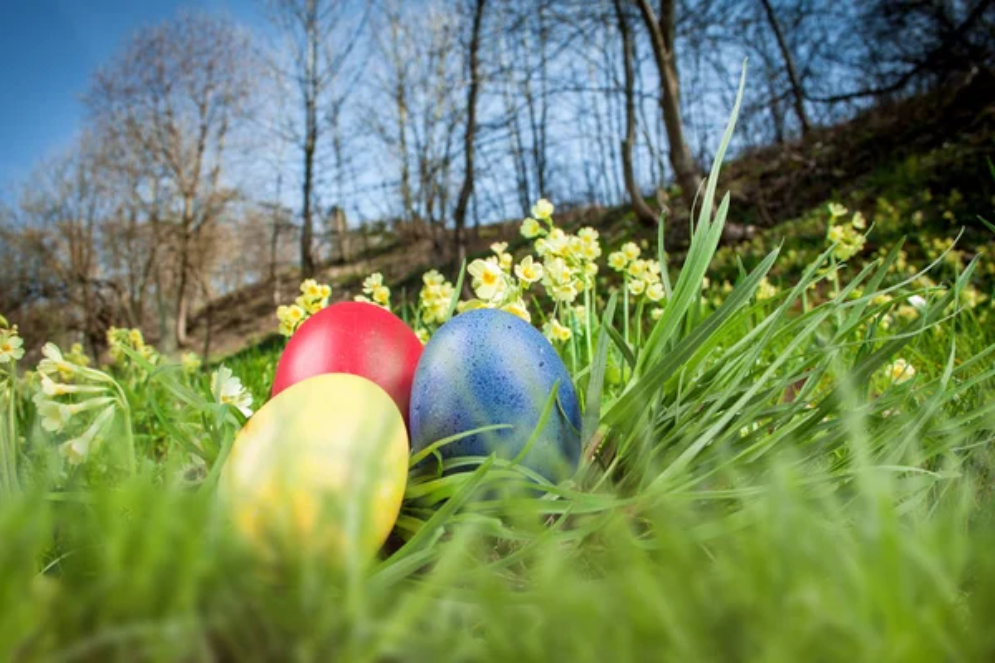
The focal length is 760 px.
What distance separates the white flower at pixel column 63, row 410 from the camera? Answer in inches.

7.8 in

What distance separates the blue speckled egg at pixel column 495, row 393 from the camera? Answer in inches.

8.7 in

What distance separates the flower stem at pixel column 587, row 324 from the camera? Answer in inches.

12.4 in

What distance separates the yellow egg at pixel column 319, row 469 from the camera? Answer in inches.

6.8 in

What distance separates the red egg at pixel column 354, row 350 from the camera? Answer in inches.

10.0 in

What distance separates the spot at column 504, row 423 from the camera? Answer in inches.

8.6 in

